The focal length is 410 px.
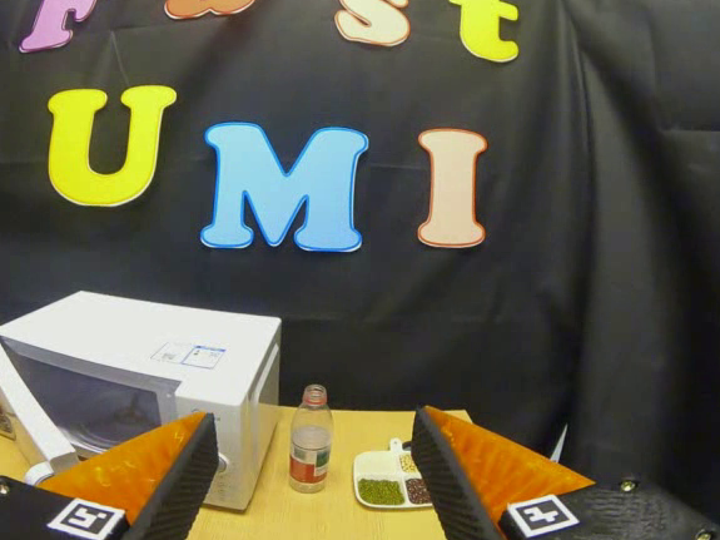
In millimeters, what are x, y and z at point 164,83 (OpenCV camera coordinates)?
(-422, -469, 719)

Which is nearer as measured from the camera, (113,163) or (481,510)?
(481,510)

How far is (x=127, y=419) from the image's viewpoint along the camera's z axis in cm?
55.5

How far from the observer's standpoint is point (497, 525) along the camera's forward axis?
0.075 metres

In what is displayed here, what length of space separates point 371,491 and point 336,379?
398 millimetres

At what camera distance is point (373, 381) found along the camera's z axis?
92.3 cm

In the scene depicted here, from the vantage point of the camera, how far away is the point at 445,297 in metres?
0.906

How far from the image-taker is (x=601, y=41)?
705mm

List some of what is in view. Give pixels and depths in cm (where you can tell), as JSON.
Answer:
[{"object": "microwave", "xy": [185, 355], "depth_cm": 48.3}, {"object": "clear bottle", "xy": [311, 440]}, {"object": "opened door", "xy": [29, 411]}]

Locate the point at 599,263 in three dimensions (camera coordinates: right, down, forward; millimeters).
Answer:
(510, -8, 744)

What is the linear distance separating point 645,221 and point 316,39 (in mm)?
830

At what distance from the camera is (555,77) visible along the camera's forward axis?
0.827 metres

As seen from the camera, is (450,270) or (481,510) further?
(450,270)

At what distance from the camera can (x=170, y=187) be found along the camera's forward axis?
2.536 ft

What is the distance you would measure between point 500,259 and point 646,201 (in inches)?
15.03

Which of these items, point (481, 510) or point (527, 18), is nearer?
point (481, 510)

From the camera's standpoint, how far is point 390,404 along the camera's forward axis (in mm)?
938

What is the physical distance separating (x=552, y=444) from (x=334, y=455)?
67.7 cm
